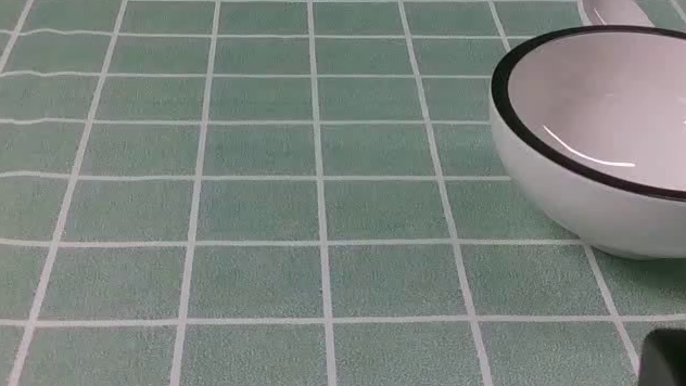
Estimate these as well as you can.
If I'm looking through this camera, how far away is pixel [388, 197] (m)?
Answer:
0.375 metres
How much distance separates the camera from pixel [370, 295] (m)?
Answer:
0.332 metres
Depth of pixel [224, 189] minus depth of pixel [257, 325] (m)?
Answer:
0.057 metres
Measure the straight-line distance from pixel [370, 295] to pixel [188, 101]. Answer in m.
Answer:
0.141 metres
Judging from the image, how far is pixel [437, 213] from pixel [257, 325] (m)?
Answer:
0.088 metres
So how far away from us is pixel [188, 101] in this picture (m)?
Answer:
0.424 metres
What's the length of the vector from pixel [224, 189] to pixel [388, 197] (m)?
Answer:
0.063 metres
